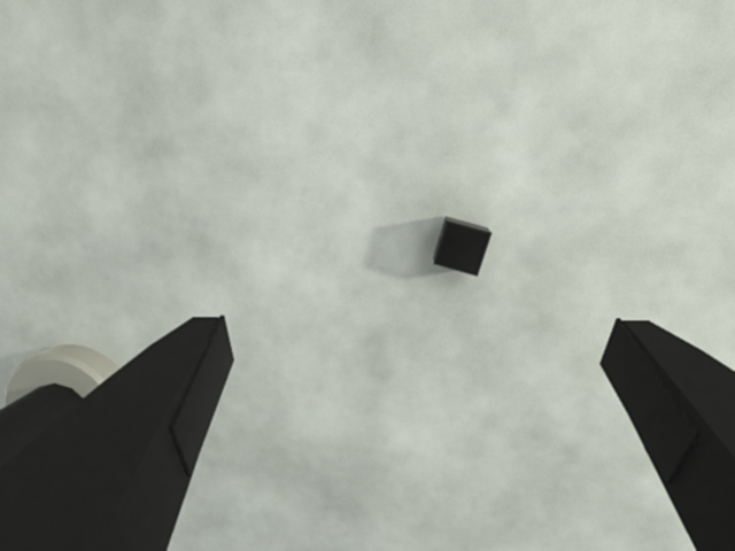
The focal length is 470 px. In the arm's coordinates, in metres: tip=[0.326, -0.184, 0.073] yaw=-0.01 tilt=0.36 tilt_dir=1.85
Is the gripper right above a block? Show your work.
Block: at (462, 246)
Spot straight below the gripper: (424, 236)
Gap right in the picture ≈ 0.021 m
Gap up in the picture ≈ -0.002 m
Picture right, in the arm's axes = (cos(yaw), sin(yaw)) = (cos(-0.01), sin(-0.01)) = (1.000, -0.010)
Picture up, in the arm's axes = (-sin(yaw), cos(yaw)) = (0.010, 1.000)
Move = gap right × picture right + gap up × picture up = 0.021 × (1.000, -0.010) + (-0.002) × (0.010, 1.000) = (0.021, -0.002) m
Target = tip + move = (0.326, -0.184) + (0.021, -0.002) = (0.347, -0.186) m
Length of the move = √(0.021² + (-0.002)²) = 0.021 m
Lined up (within 0.02 m)? 0.021 ≥ 0.02, so no
